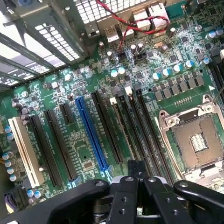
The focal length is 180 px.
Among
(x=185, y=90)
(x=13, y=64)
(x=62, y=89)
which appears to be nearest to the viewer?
(x=13, y=64)

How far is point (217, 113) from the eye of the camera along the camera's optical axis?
8.33 inches

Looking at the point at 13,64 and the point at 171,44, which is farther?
the point at 171,44

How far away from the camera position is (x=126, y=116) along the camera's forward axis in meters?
0.22

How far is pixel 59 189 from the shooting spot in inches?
9.03

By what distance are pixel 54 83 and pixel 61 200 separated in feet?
0.56

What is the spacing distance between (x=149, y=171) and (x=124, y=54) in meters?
0.14

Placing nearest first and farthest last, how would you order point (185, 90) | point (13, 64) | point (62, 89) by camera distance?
point (13, 64), point (185, 90), point (62, 89)

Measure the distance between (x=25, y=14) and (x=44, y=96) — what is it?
0.12m

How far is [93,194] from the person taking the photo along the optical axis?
0.10 metres

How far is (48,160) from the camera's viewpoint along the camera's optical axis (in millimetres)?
225

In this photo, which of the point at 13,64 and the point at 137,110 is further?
the point at 137,110

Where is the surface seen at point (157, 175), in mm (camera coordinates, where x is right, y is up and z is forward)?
(54, -76, 215)

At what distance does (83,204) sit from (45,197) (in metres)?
0.17

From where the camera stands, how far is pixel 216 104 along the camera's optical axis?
0.690 feet

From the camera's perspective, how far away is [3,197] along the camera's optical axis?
0.716ft

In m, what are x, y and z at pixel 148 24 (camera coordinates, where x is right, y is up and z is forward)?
(0.040, 0.095, 0.197)

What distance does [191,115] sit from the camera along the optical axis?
0.21 m

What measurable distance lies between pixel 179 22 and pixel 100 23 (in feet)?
0.32

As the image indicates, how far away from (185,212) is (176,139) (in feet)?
0.49

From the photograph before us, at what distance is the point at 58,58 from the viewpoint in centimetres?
19.9

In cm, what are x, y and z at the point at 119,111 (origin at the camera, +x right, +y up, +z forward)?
(0.9, 0.0, 22.1)

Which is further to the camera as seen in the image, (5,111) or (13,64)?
(5,111)
